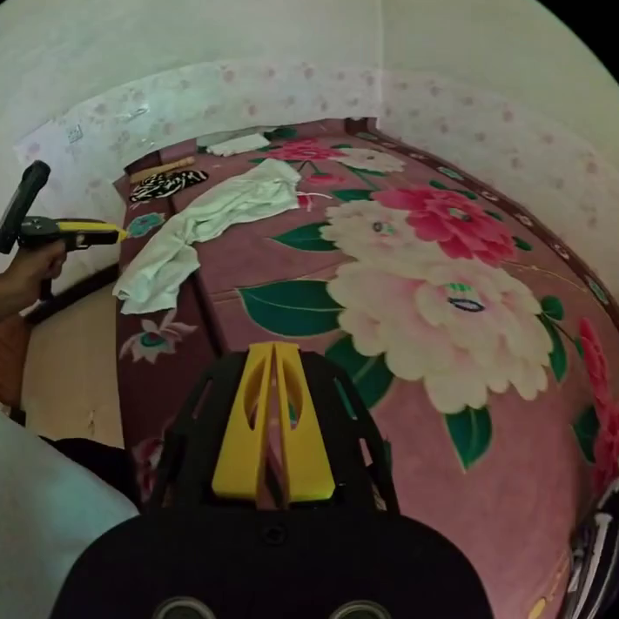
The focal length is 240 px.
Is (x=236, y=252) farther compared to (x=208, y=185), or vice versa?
(x=208, y=185)

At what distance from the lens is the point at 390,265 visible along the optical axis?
70.9cm

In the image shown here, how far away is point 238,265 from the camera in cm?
70.2

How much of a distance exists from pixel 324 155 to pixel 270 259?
3.725 ft

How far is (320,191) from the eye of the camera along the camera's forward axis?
3.433 ft

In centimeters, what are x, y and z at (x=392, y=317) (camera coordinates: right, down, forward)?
(19.4, 1.5, 56.5)

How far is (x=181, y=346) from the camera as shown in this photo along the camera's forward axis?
52.1 cm

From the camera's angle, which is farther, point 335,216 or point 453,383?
point 335,216

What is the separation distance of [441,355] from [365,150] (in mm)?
1630

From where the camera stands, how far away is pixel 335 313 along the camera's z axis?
1.889 feet

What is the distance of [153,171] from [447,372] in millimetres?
2037

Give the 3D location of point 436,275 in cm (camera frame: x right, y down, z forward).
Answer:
(38.5, -11.0, 70.2)

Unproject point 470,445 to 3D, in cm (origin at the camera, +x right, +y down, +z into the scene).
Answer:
(32.5, 24.4, 37.7)

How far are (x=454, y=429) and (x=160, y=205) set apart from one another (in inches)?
56.27

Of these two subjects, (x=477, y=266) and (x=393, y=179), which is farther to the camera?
(x=393, y=179)

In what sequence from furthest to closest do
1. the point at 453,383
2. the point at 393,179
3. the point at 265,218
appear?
the point at 393,179 > the point at 265,218 > the point at 453,383

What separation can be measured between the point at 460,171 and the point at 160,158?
7.455 ft

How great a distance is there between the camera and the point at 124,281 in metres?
0.58

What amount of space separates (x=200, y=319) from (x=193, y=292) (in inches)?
4.45

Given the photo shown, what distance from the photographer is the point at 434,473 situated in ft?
1.15

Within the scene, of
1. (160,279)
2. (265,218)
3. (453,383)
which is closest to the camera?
(453,383)

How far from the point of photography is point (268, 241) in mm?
777

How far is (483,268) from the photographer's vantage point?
29.56 inches
